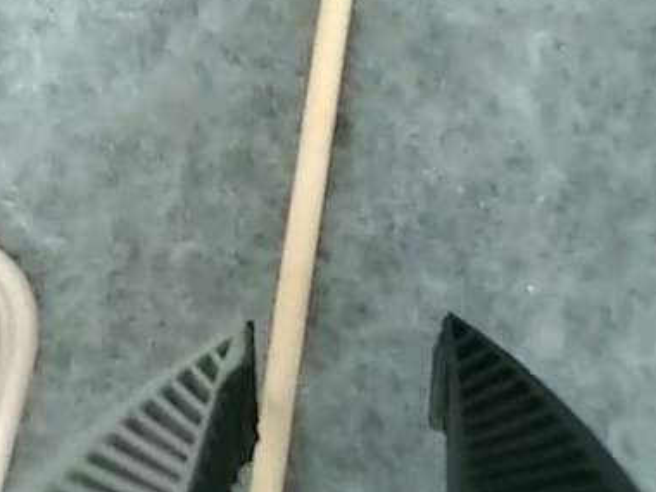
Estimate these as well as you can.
[request] Please tell me the depth of point x=511, y=387 as seen from the camera. Use centimeters.
[reply] 10.9
[request] Point x=90, y=460: more than 6.4 cm from the lens or not? Write 1 for yes and 0 for no.
[reply] 1
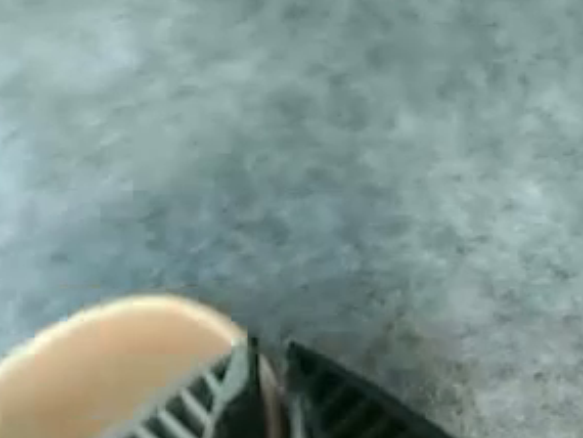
[request] Please tell me the depth of point x=309, y=31 as seen from the camera. Use centimeters.
[reply] 16.5
[request] Point x=185, y=242: more than 10 cm from the lens or not? Write 1 for yes and 0 for no.
[reply] 1
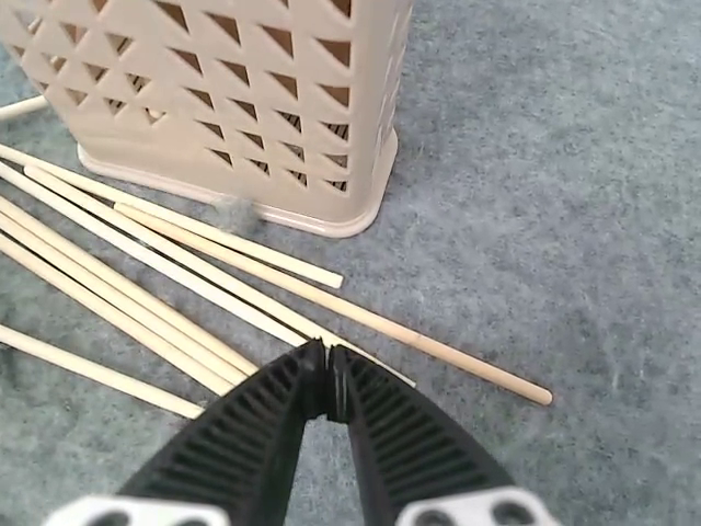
[request] Please tell me the depth of the basket at x=318, y=159 as seen from the camera. Use centimeters.
[reply] 17.3
[request] Point x=466, y=370: more than 40 cm from the lens or not? Write 1 for yes and 0 for no.
[reply] 0
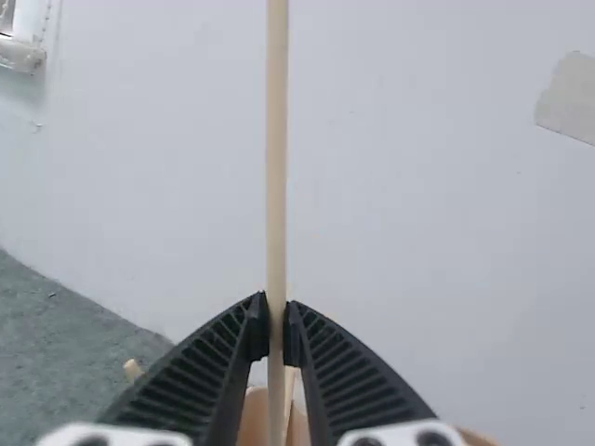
[request] Please tell me the depth of point x=139, y=179 as seen from the camera. Use centimeters.
[reply] 43.3
[request] Point x=444, y=405: more than 80 cm from the lens or not? Write 1 for yes and 0 for no.
[reply] 0
